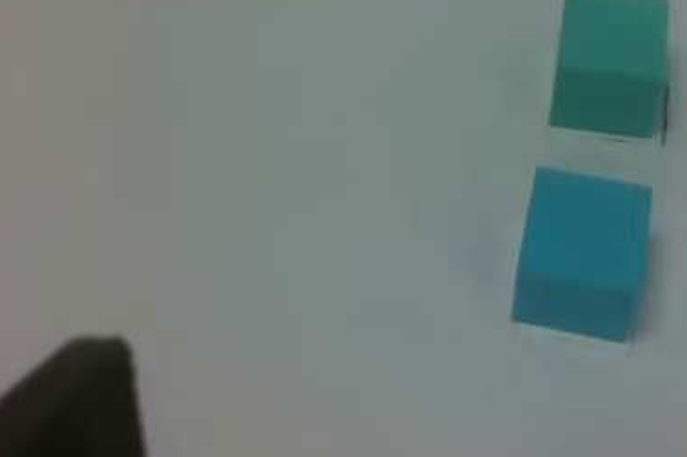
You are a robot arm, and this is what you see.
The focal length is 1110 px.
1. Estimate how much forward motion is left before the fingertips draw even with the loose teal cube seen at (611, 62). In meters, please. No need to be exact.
The loose teal cube seen at (611, 62) is 0.28 meters ahead.
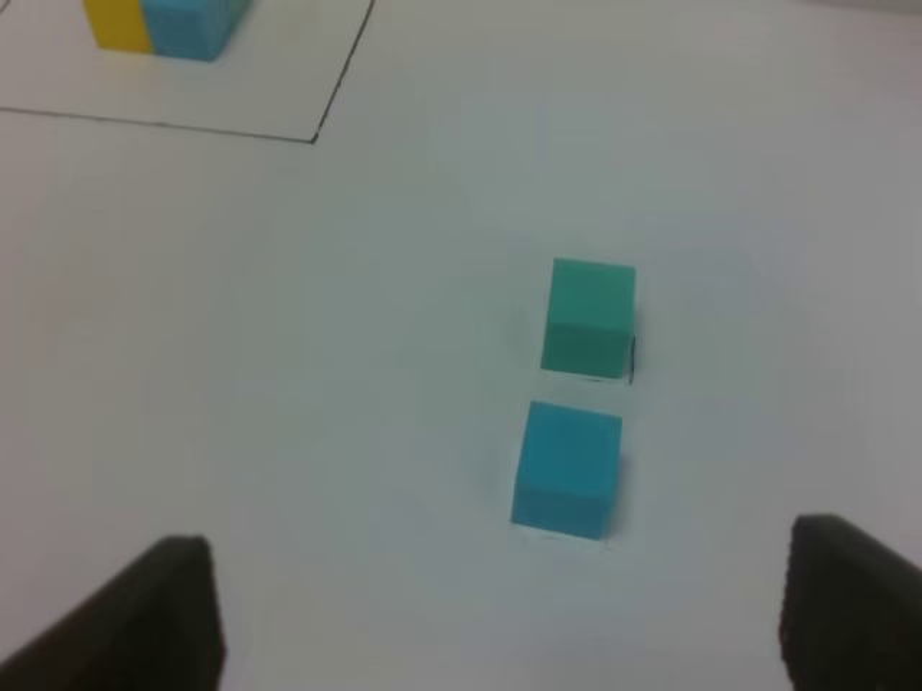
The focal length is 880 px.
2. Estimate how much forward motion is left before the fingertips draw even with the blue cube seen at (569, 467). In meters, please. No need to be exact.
The blue cube seen at (569, 467) is 0.21 meters ahead.
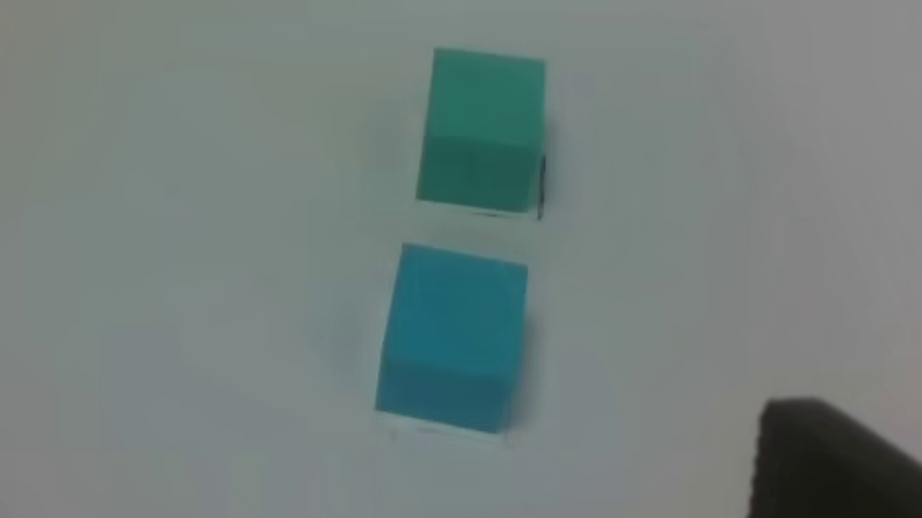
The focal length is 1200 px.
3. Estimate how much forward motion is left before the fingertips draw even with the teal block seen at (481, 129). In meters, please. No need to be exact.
The teal block seen at (481, 129) is 0.28 meters ahead.
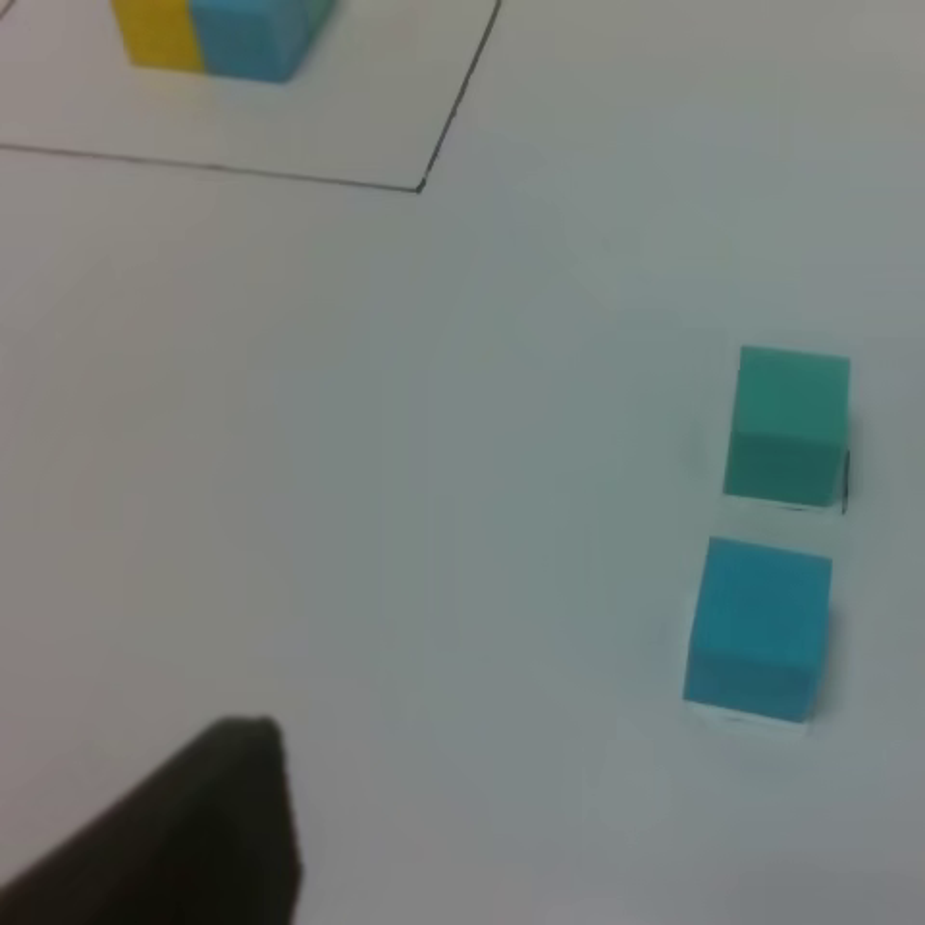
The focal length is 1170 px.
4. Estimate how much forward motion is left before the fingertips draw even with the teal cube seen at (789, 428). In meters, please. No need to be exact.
The teal cube seen at (789, 428) is 0.28 meters ahead.
